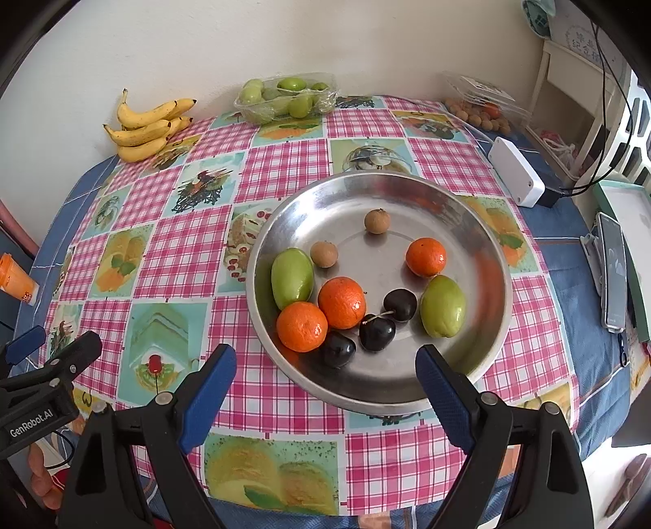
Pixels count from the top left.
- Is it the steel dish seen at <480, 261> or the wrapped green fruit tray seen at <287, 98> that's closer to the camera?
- The steel dish.
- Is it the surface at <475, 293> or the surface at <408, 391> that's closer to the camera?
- The surface at <408, 391>.
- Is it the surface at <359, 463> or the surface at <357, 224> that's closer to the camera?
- The surface at <359, 463>.
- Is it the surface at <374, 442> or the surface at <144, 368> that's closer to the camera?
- The surface at <374, 442>.
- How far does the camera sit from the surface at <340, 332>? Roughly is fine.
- 203mm.
